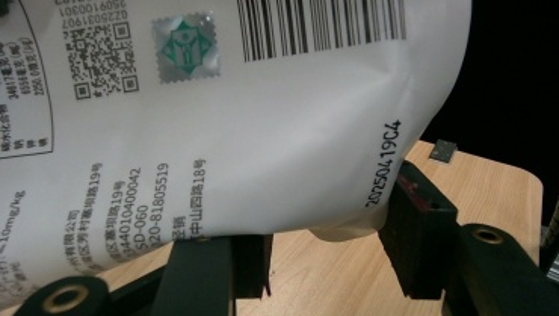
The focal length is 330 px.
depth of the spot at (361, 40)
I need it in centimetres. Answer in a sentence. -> The spot at (361, 40) lies at roughly 6.2cm from the camera.
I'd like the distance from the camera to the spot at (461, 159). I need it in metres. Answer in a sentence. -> The estimated depth of the spot at (461, 159) from the camera is 0.334m.
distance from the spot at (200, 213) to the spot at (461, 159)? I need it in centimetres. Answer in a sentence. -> From the spot at (200, 213) to the spot at (461, 159) it is 34.1cm.
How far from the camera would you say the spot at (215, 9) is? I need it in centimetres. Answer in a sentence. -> In camera coordinates, the spot at (215, 9) has a depth of 6.6cm.
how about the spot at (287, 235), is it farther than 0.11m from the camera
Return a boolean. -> True
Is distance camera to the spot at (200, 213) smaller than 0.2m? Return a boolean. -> True
